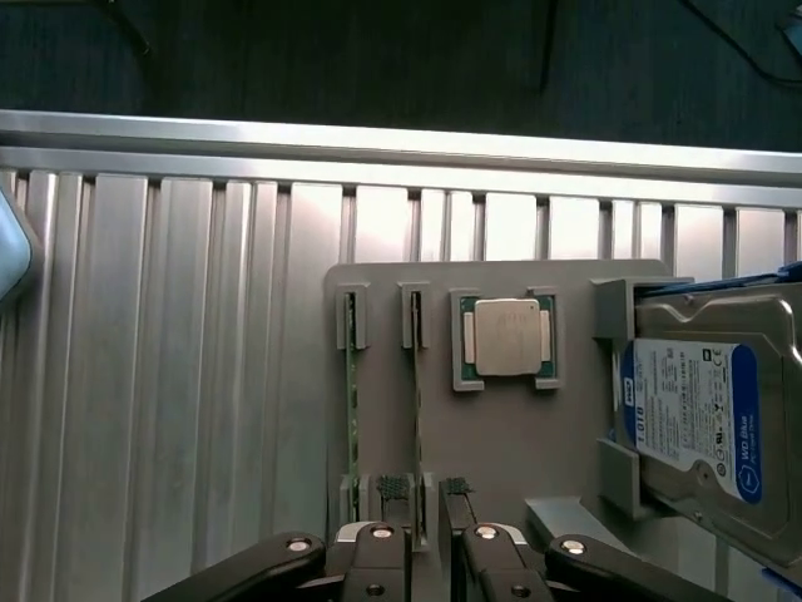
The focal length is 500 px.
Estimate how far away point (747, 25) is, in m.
1.219
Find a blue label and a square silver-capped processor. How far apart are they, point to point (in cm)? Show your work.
Blue label: at (744, 363), depth: about 18.1 cm
Square silver-capped processor: at (505, 322), depth: about 27.9 cm
Gap in the image plane: about 6.9 cm
Depth gap = 27.9 - 18.1 = 9.8 cm
Total distance = sqrt(gap in the image plane^2 + depth gap^2) = sqrt(6.9^2 + 9.8^2) = 12.0 cm
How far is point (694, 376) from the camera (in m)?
0.211
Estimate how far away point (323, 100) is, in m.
1.148
